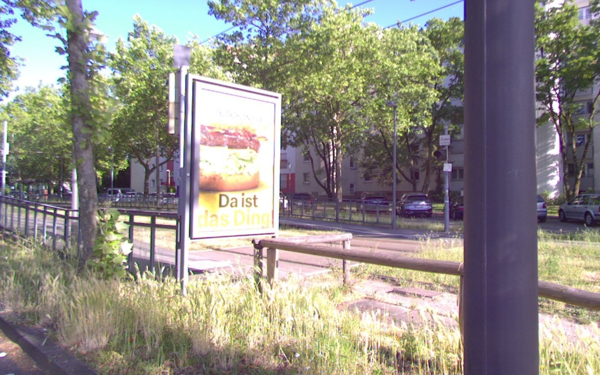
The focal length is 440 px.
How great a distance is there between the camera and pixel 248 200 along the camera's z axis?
5.93 metres

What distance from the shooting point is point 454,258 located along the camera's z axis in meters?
8.49

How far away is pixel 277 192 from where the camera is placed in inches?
247

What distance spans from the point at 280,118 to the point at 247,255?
4.54 metres

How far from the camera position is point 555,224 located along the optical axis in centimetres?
2072

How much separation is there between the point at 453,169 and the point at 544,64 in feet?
151

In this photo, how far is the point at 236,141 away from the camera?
586 centimetres

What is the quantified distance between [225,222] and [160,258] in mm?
3917

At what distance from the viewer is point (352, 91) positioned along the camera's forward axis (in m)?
26.1

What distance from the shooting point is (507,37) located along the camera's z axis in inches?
73.6

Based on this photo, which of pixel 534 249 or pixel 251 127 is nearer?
pixel 251 127

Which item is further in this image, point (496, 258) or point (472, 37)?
point (496, 258)

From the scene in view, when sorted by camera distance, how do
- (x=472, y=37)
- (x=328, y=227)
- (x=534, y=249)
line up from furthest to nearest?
(x=328, y=227) → (x=534, y=249) → (x=472, y=37)

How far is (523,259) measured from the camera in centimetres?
786

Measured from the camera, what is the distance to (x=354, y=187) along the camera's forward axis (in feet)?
175

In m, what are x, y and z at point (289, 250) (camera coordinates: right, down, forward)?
(-0.24, 1.46, 10.70)

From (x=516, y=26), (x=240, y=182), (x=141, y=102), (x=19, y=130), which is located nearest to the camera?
(x=516, y=26)

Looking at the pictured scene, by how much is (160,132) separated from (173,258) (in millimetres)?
28933

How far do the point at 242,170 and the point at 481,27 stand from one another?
168 inches

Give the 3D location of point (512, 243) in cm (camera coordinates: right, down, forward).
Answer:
(530, 137, 1073)

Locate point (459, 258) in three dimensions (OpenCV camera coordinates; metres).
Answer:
(3.07, 1.33, 8.34)

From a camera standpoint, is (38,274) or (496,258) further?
(496,258)

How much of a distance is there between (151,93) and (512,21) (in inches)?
1161
